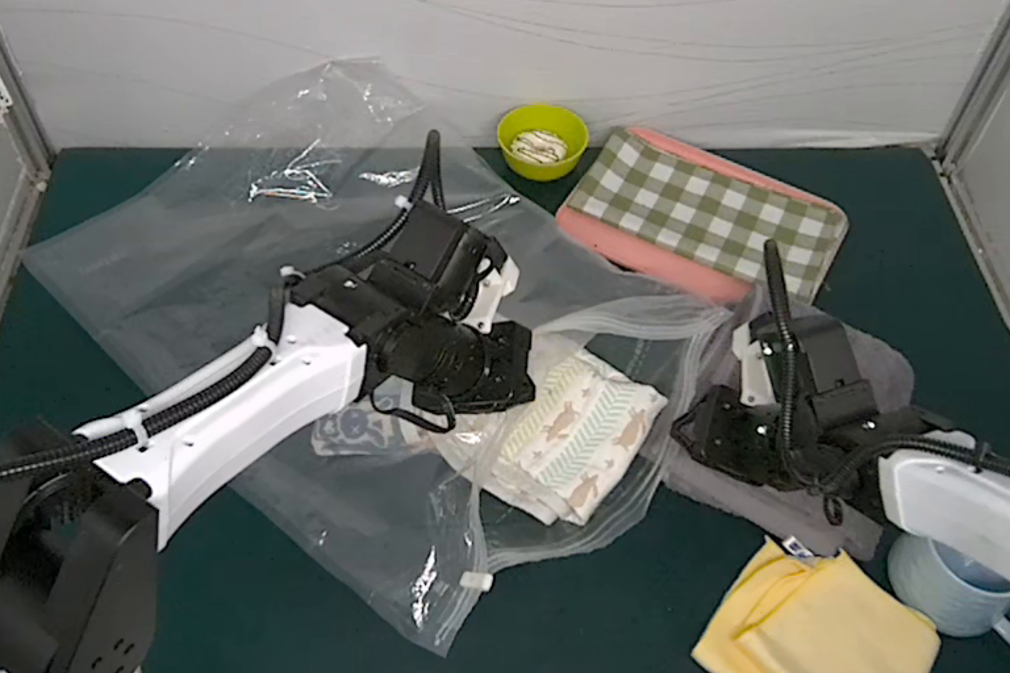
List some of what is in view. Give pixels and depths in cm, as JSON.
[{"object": "yellow folded towel", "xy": [827, 647], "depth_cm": 84.0}]
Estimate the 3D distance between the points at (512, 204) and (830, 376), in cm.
47.6
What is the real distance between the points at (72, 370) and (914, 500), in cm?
83.1
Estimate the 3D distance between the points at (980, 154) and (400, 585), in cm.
93.0
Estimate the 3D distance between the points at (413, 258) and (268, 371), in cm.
16.4
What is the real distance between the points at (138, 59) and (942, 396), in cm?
98.0
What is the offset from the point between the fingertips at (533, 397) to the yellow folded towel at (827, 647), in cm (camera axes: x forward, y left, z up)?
-0.9, -25.7, -21.7
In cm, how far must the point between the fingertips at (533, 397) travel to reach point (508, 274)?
11.4
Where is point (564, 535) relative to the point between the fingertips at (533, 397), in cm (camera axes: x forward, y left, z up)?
5.5, -3.4, -13.9
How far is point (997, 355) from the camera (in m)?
1.063
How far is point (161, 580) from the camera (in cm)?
48.1
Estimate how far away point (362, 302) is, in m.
0.633
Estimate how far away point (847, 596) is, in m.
0.874
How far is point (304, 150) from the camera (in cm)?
117.5
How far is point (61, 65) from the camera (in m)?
1.156
